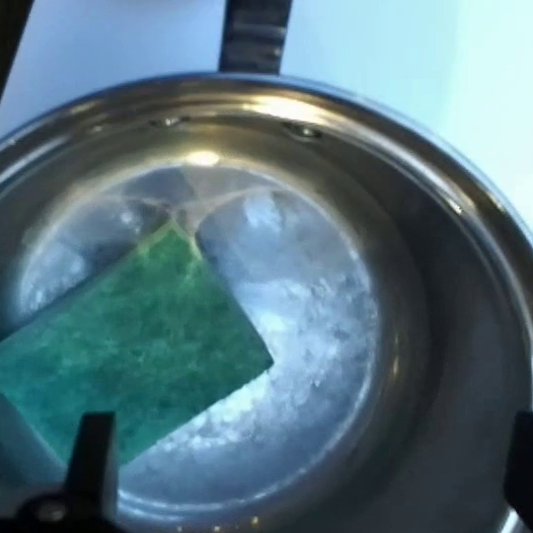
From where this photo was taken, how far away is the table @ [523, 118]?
25.2 cm.
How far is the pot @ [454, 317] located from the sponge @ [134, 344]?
10.4 cm.
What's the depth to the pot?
22.4 cm.
